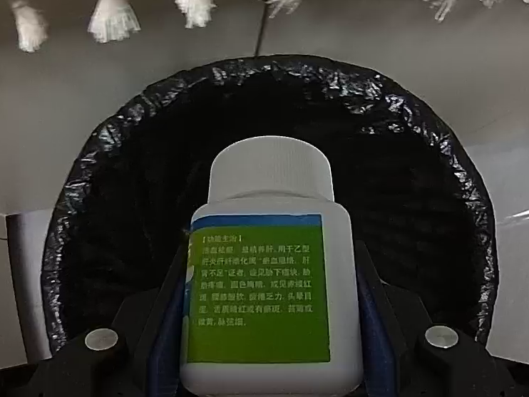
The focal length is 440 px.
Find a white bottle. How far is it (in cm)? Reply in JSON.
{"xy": [271, 320], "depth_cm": 8.8}
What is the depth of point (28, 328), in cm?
74.6
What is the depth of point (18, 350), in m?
0.65
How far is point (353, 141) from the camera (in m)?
0.30
